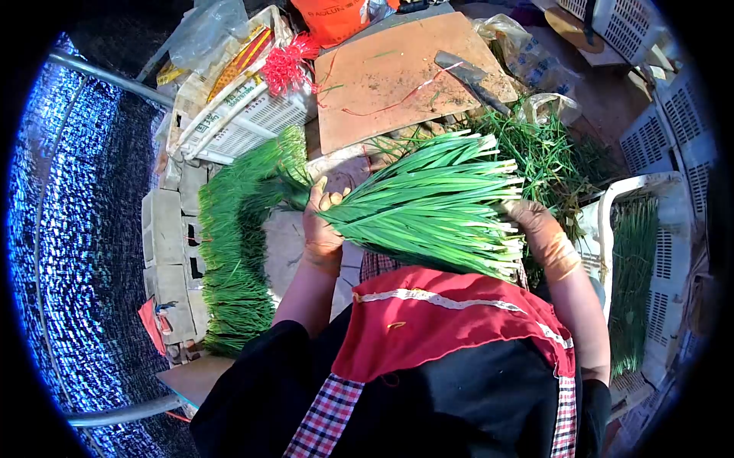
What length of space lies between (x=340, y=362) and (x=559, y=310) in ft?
0.96

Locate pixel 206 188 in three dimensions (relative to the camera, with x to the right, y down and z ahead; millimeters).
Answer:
(-895, -189, 1077)

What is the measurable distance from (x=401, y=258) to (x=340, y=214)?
0.373 ft

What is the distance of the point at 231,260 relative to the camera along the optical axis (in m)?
1.03

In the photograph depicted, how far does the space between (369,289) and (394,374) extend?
100mm

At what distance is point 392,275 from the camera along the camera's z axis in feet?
0.80

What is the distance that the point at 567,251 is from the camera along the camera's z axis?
8.93 inches

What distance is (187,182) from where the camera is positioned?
1045 millimetres

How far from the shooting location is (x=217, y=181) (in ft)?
3.44

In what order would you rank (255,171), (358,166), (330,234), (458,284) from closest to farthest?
(458,284) → (330,234) → (358,166) → (255,171)

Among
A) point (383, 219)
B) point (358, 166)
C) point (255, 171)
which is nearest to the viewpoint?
point (383, 219)

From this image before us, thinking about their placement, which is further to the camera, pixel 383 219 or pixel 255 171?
pixel 255 171

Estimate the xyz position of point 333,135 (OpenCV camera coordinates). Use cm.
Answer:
(-9.4, -24.5, 62.6)

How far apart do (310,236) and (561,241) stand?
0.38m

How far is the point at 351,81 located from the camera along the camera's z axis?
61.8 centimetres

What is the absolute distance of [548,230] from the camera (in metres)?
0.25

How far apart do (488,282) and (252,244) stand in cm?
99.7

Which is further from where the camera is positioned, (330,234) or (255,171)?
(255,171)

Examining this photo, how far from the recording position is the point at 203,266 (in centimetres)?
108.4

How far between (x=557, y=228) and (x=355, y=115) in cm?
54.8

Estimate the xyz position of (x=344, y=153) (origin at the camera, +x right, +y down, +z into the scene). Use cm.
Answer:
(-8.9, -26.9, 88.9)

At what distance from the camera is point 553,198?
41.7cm

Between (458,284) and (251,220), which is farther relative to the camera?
(251,220)
